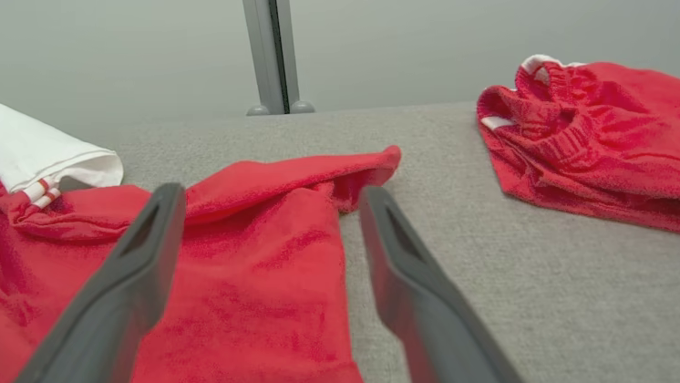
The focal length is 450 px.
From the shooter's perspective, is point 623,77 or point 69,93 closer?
point 623,77

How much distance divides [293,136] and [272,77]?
33.4 centimetres

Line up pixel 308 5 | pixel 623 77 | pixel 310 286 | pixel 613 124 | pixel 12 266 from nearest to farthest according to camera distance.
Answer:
pixel 310 286, pixel 12 266, pixel 613 124, pixel 623 77, pixel 308 5

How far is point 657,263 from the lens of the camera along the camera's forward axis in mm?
230

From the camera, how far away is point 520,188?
26.9 centimetres

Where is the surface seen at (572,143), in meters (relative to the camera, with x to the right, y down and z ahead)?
(0.125, -0.026, 0.256)

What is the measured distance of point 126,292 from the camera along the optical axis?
0.073 meters

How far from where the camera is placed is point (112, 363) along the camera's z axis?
0.063m

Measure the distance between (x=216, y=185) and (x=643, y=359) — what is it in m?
0.208

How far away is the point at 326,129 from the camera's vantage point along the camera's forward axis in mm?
373

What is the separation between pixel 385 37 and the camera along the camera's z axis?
635 millimetres

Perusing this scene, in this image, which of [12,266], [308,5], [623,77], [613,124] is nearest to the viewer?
[12,266]

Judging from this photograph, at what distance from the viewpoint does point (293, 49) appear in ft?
2.111

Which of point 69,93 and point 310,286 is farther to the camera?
point 69,93

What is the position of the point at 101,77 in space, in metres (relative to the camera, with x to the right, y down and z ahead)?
(-0.382, -0.183, 0.658)

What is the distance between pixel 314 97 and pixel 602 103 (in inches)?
17.12

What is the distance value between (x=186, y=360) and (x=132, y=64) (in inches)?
23.53

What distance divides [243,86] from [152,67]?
0.478ft

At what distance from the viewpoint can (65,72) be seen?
0.653m

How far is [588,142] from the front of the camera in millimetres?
263

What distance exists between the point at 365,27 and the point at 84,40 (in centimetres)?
42.8

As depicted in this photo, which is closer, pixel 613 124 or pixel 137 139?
pixel 613 124

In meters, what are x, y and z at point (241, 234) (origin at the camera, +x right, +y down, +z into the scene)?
(-0.055, 0.024, 0.240)
